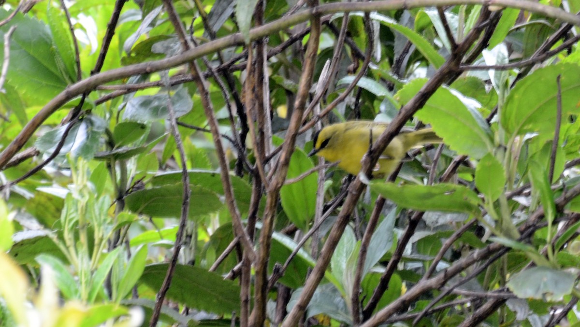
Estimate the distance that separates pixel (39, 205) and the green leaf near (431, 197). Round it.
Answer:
approximately 62 cm
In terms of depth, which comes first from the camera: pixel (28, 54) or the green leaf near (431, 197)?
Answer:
the green leaf near (431, 197)
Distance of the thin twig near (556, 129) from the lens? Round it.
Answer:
approximately 80 cm
